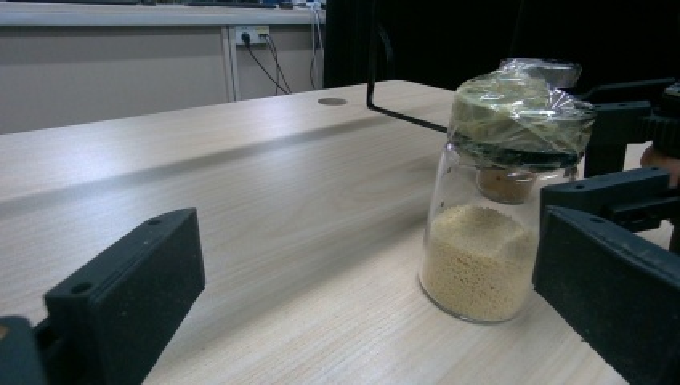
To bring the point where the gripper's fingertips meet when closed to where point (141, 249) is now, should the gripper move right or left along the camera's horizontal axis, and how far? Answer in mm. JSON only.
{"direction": "left", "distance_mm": 45}

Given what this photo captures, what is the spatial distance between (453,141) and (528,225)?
0.05 meters

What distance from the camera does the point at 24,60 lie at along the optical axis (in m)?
1.21

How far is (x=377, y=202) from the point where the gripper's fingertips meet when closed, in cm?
16.9

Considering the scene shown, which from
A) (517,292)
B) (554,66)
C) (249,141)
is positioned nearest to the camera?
(517,292)

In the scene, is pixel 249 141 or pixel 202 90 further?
pixel 202 90

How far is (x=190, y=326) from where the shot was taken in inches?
6.63

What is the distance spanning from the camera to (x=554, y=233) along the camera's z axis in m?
0.08

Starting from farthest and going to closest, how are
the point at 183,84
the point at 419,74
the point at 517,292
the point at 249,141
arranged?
the point at 183,84 > the point at 419,74 > the point at 249,141 > the point at 517,292

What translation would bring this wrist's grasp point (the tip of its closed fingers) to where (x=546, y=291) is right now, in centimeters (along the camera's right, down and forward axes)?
(4.0, 1.6, -3.0)

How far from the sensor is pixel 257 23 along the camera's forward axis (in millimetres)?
1635

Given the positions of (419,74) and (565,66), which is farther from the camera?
(419,74)

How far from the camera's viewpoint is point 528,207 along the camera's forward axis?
14.3cm

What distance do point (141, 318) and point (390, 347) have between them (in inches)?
4.98

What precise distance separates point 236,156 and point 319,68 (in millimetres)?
1715

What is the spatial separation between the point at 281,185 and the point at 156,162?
0.439 feet

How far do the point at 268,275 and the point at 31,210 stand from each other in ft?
0.65

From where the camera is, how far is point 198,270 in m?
0.08

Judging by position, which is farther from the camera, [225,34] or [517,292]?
[225,34]

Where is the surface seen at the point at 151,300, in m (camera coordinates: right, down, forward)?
(-0.035, 0.020, 0.064)

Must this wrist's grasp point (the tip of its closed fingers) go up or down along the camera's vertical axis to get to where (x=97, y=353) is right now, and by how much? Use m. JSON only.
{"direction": "down", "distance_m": 0.017}

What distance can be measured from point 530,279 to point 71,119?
5.500 feet

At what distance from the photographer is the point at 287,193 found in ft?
0.95

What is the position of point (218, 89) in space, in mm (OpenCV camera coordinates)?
(-574, -492, 1645)

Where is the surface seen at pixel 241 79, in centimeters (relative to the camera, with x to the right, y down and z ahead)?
(-48.1, -55.3, 169.4)

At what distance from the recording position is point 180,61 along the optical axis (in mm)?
1498

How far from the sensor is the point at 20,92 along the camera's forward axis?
4.032ft
